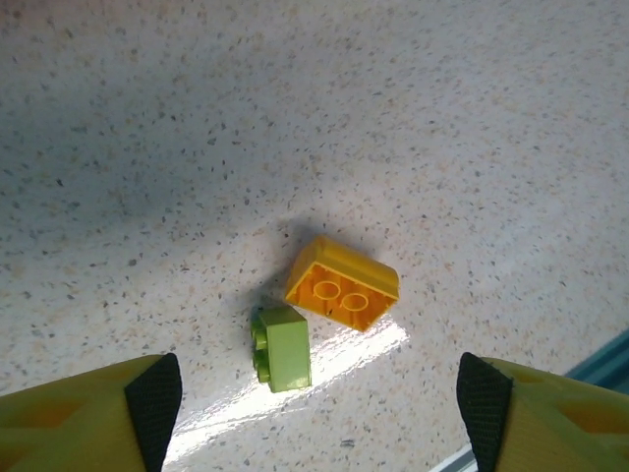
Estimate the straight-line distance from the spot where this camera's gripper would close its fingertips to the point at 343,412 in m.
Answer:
0.140

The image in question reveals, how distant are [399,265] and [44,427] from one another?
7.38 inches

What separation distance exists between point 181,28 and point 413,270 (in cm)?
17.9

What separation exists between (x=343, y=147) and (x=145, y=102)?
4.05 inches

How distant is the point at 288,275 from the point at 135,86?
12.0 cm

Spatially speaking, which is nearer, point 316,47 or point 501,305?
point 316,47

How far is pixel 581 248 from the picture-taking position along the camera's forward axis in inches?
10.34

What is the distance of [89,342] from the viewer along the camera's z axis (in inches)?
7.04

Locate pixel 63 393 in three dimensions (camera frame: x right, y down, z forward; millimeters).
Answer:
(-46, 29, 70)

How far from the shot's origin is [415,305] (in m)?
0.227

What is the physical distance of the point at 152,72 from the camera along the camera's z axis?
184 mm

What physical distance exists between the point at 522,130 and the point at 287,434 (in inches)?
9.24

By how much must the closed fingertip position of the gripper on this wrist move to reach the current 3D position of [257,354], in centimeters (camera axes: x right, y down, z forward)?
(-3.0, 2.4, 9.5)

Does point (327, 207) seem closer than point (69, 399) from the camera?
No

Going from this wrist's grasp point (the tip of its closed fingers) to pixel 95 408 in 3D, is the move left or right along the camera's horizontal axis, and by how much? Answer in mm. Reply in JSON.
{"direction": "left", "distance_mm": 38}

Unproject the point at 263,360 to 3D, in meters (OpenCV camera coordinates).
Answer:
(-0.024, 0.059, 0.180)

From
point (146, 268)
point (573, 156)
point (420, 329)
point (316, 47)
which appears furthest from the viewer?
point (573, 156)

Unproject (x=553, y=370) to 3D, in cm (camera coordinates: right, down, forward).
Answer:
(16.3, 9.2, 25.8)

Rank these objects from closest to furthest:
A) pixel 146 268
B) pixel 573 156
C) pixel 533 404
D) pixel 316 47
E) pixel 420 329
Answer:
pixel 533 404 → pixel 146 268 → pixel 316 47 → pixel 420 329 → pixel 573 156

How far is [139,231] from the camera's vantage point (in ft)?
0.604

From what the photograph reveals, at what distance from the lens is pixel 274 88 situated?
0.660 ft

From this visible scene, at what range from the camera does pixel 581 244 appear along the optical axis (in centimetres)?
26.3

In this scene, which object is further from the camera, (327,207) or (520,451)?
(327,207)

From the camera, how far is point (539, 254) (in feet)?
0.828

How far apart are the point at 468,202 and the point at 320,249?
0.112 m

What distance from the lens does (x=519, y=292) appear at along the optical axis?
248 millimetres

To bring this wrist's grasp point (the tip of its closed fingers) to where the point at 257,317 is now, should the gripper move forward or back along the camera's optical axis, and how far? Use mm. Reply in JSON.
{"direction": "forward", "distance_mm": 108}
